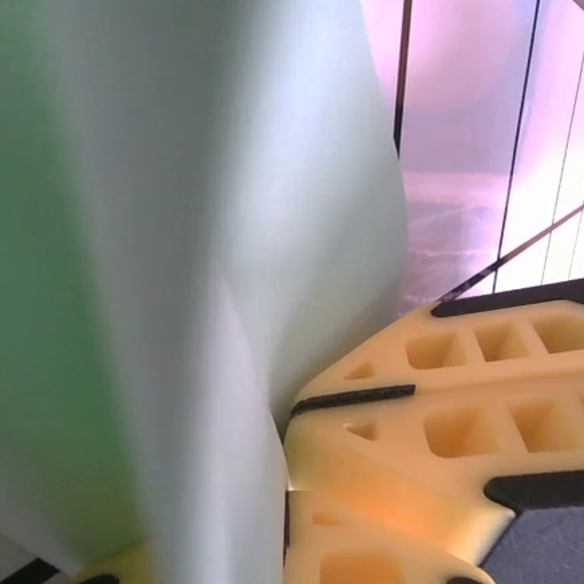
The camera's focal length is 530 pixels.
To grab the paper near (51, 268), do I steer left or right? Left
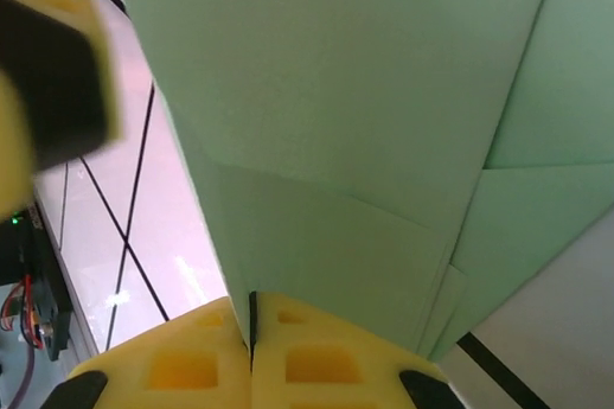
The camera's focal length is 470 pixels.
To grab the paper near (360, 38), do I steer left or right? Right
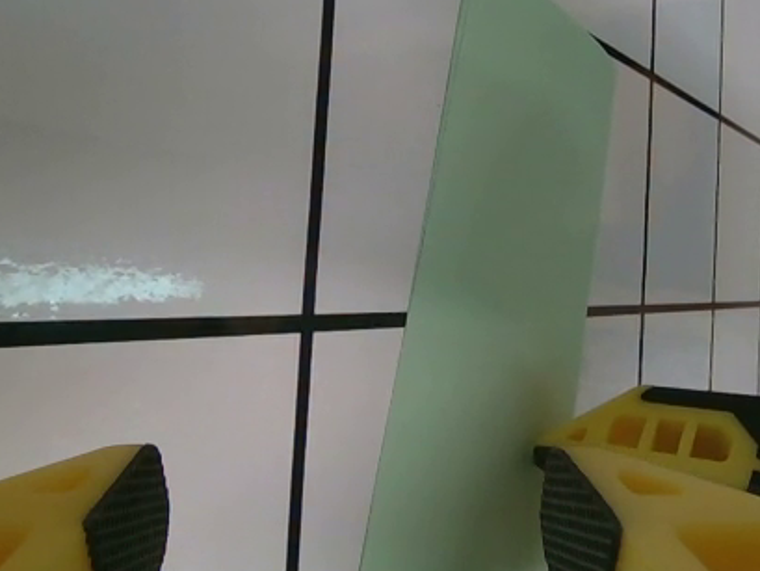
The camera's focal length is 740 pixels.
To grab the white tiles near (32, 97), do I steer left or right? Left
